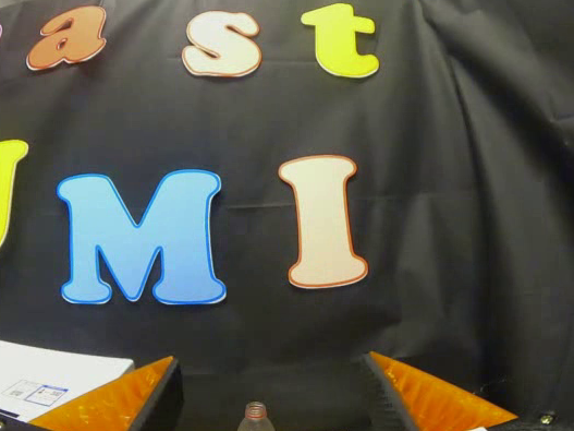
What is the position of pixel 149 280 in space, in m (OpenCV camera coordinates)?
(-0.271, 0.148, 0.644)

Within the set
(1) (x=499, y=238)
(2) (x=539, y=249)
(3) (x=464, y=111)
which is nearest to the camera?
(2) (x=539, y=249)

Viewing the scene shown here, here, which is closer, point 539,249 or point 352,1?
point 539,249

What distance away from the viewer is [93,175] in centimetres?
63.5

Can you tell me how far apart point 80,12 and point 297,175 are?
0.758 meters

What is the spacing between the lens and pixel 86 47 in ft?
2.093

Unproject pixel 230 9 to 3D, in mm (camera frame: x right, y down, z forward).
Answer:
(-134, -593, 730)

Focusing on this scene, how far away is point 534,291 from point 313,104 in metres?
0.642

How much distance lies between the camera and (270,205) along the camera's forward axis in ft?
2.300

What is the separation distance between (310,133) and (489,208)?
427 millimetres

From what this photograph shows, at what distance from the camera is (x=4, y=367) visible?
0.379 metres

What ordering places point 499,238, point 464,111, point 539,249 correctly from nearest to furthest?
point 539,249, point 499,238, point 464,111

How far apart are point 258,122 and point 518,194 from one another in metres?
0.565

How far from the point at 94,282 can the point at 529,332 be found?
87.1 cm

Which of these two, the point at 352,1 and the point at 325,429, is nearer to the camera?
the point at 325,429

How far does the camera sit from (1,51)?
58.5 cm

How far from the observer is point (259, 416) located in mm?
447

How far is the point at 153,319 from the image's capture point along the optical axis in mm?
631

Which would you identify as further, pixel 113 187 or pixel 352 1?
pixel 352 1

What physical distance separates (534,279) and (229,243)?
607 millimetres

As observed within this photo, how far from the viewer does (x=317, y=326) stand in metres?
0.683

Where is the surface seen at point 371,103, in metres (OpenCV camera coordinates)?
(0.202, -0.296, 0.761)

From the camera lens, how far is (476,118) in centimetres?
67.2
